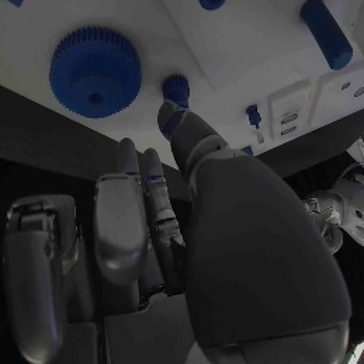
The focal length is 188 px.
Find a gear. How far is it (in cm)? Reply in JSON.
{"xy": [96, 70], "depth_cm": 9.2}
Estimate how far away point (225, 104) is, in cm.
19.3
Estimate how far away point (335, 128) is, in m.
0.355
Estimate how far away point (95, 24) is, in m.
0.084
